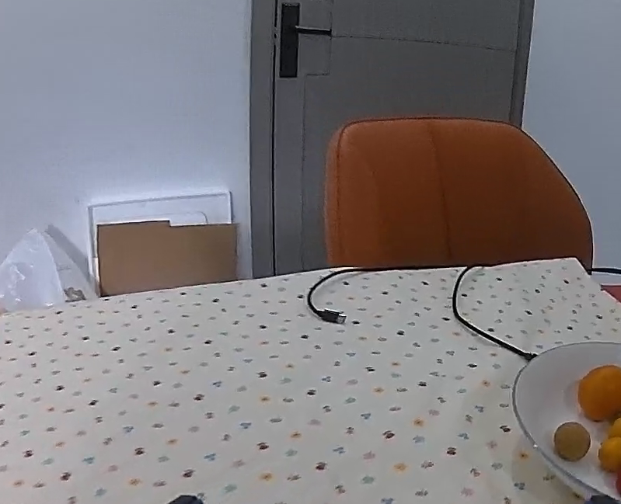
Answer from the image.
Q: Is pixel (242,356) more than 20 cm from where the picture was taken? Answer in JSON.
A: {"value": true}
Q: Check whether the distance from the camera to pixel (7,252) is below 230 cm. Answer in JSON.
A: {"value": true}
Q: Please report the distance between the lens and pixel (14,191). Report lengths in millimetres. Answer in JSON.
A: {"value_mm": 1712}
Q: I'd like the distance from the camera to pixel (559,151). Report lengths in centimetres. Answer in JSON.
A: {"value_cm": 163.3}
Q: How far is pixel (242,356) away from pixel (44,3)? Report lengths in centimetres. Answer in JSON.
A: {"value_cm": 156.7}
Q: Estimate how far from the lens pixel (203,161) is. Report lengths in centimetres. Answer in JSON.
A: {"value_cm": 178.6}
